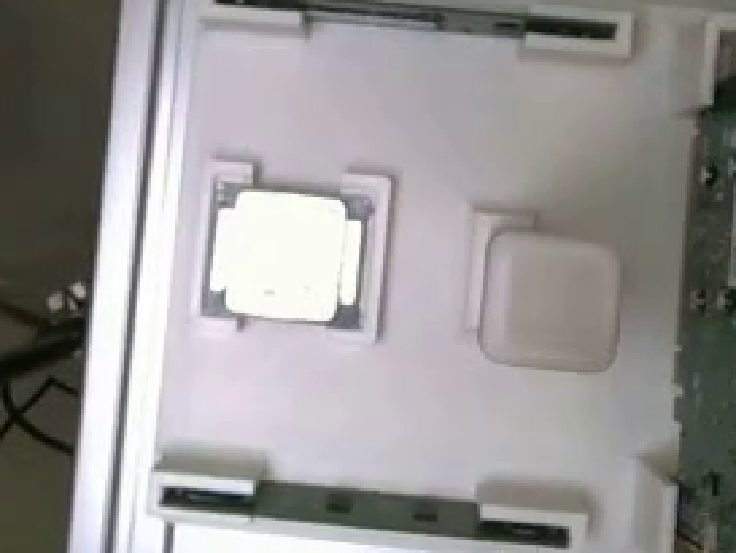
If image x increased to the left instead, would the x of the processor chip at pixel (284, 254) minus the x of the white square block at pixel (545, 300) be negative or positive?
positive
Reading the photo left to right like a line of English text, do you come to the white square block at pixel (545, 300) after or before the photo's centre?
after
